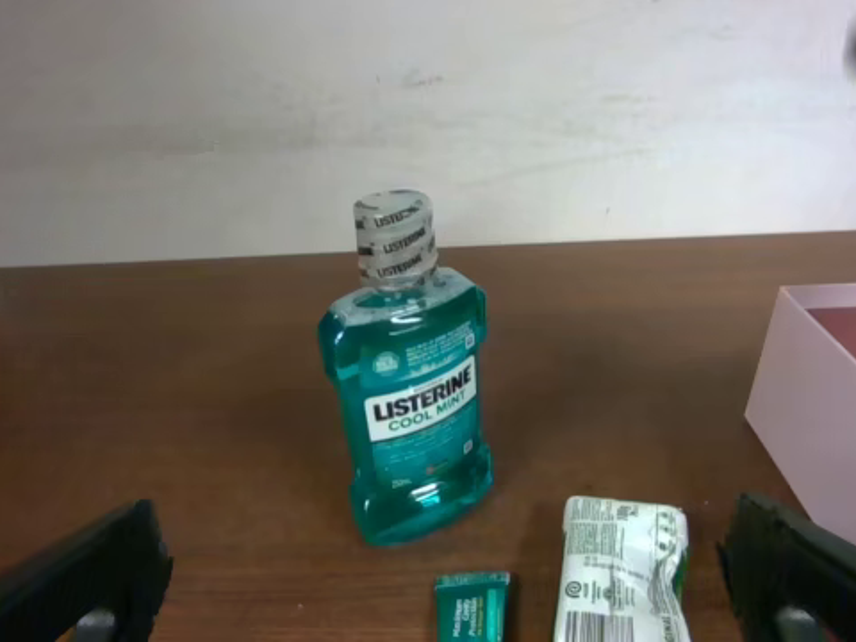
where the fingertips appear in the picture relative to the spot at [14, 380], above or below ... below
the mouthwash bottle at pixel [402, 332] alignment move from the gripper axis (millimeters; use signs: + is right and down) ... [-19, 36]
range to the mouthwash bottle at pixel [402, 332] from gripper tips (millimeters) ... 146
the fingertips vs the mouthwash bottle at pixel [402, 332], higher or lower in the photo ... lower
